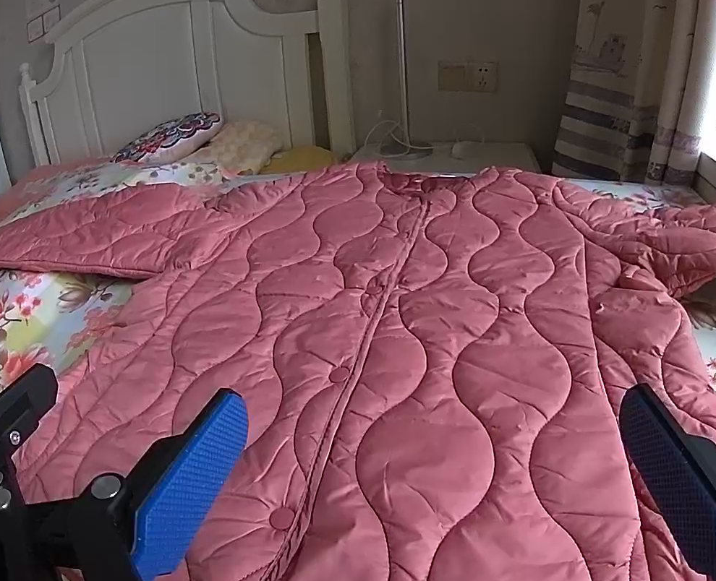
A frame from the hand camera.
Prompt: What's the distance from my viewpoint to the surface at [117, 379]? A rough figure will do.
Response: 32 centimeters

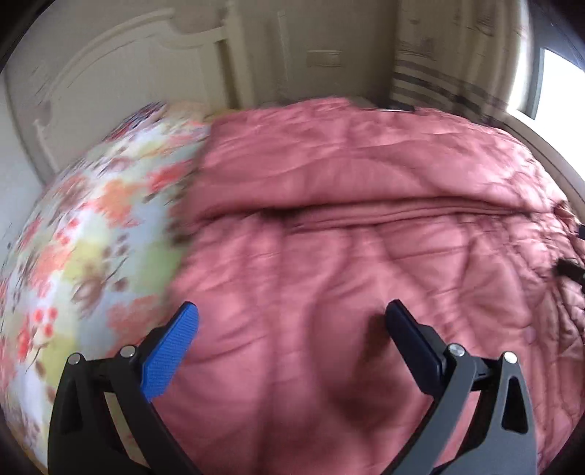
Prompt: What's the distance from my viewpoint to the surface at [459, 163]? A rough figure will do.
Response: 14 centimeters

